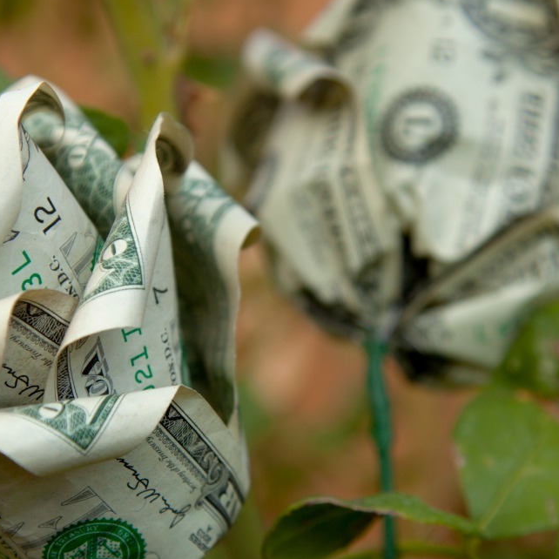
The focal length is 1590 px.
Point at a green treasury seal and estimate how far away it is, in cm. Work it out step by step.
Pixel: (95, 548)
Endpoints: (43, 552), (143, 543)
Span in pixels = sqrt((143 - 43)^2 + (552 - 543)^2) = 100 px
Physical span: about 1.7 cm
Distance from the camera = focal length * physical span / span in pixels = 1590 * 1.7 / 100 = 27.0 cm
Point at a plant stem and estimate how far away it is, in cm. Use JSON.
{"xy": [385, 464], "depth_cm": 34.2}
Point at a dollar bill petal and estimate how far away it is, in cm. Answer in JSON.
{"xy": [72, 490], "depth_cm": 25.5}
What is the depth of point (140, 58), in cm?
35.1
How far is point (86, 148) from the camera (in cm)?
28.0
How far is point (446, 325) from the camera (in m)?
0.35
